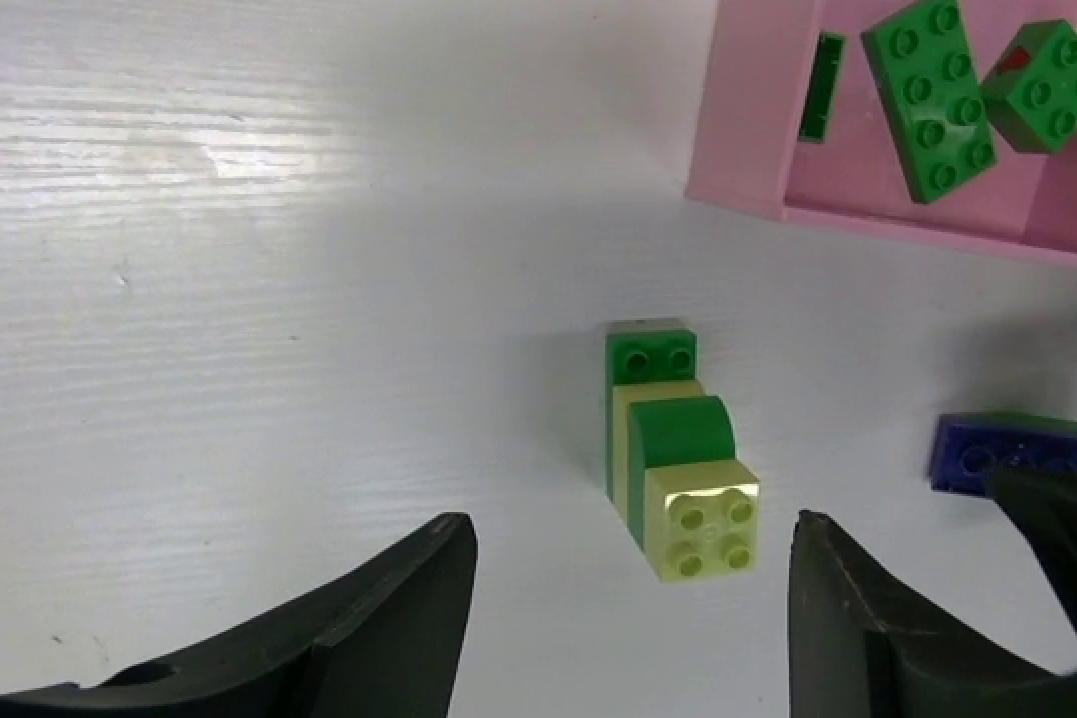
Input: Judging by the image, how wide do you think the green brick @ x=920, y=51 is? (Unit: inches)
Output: roughly 1.3 in
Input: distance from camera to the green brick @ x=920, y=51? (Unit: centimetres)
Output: I'd estimate 26.1 cm.
